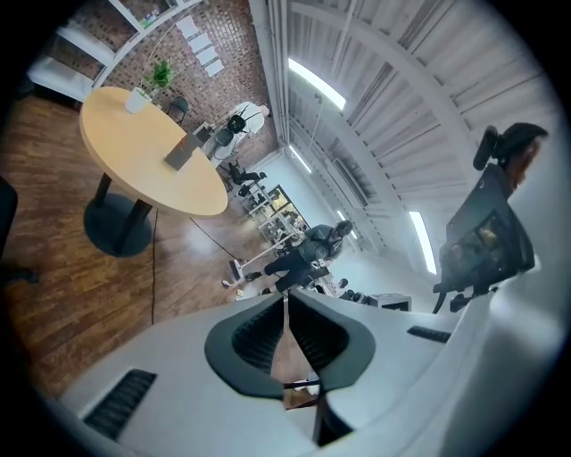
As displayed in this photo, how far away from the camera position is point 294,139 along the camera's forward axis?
4127 mm

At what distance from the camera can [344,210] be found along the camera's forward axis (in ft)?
14.65

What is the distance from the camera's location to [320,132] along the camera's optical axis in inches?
114.03

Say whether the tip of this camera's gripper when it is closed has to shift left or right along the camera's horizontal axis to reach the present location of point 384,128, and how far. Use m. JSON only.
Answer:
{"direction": "right", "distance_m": 1.421}

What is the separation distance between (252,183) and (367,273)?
4365 mm

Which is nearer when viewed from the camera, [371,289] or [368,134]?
[368,134]

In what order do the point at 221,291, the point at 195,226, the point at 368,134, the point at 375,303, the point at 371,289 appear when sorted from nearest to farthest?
1. the point at 375,303
2. the point at 221,291
3. the point at 195,226
4. the point at 368,134
5. the point at 371,289

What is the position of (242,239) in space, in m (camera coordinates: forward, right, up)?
(2.420, -0.799, -0.235)

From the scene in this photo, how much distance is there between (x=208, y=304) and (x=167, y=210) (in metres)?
0.98

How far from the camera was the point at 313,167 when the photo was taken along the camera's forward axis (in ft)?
14.29

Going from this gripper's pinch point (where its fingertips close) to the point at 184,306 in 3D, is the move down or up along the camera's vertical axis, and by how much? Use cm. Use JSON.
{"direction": "down", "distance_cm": 52.0}

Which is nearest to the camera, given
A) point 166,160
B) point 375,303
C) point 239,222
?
point 375,303

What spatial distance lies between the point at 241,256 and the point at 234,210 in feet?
4.53

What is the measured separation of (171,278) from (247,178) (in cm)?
283.1

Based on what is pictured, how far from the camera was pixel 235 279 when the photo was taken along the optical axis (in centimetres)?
150.8

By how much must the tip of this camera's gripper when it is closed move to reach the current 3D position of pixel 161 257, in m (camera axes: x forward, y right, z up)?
(0.714, -0.974, -0.186)

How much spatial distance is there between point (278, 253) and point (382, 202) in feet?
9.81

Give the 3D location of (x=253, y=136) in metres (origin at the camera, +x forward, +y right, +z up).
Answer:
(3.626, -0.969, 2.795)

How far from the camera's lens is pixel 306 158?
14.124 ft

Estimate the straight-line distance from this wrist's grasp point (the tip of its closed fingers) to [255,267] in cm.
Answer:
224.4

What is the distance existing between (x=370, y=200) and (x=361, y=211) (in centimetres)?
76.3

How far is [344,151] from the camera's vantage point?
2.68 metres

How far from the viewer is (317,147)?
3247 millimetres

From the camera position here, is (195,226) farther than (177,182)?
Yes

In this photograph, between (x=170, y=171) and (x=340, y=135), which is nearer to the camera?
(x=170, y=171)

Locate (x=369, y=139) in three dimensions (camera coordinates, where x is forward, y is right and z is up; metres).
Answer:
(1.841, 1.438, 1.492)

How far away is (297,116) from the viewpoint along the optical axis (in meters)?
3.11
